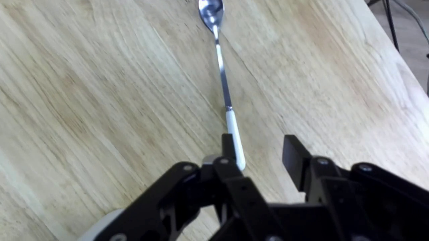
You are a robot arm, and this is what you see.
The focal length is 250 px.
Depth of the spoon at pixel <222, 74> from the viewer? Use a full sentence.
Looking through the camera, the spoon at pixel <222, 74> is about 10 inches away.
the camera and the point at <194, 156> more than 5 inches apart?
Yes
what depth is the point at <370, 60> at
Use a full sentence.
Measured from the camera, the point at <370, 60> is 10 inches away.
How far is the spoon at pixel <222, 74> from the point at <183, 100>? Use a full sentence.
A string stretched from the spoon at pixel <222, 74> to the point at <183, 100> would measure 2 inches.
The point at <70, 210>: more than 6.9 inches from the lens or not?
Yes
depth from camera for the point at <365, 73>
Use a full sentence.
The depth of the point at <365, 73> is 10 inches.
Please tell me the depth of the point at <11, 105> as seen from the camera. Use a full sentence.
Along the camera's viewing axis, the point at <11, 105> is 9 inches out.
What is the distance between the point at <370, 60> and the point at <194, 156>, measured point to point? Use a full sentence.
The estimated distance from the point at <194, 156> to the point at <370, 60> is 8 inches.
